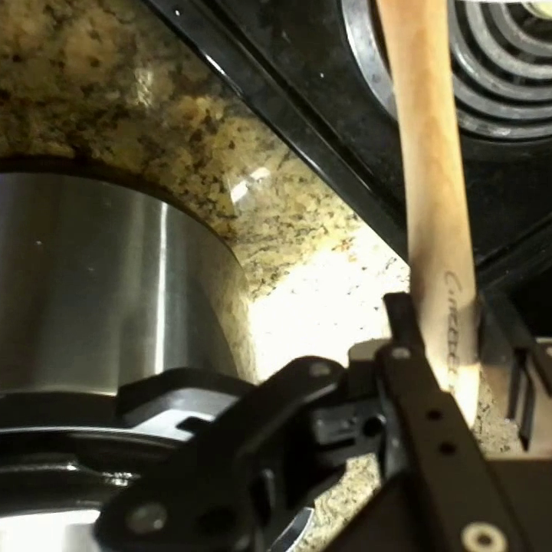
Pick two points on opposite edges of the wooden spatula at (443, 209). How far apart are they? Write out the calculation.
Physical span ≈ 1.7 cm
Edge pixels: (406, 213), (466, 207)
Span in pixels = √((466 - 406)² + (213 - 207)²) = 60 px
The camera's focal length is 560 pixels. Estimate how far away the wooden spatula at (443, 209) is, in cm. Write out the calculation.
Distance = focal length · physical span / span in pixels = 560 · 1.7 / 60 = 15.9 cm
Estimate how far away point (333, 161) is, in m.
0.300
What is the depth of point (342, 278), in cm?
45.8
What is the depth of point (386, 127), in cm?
30.5
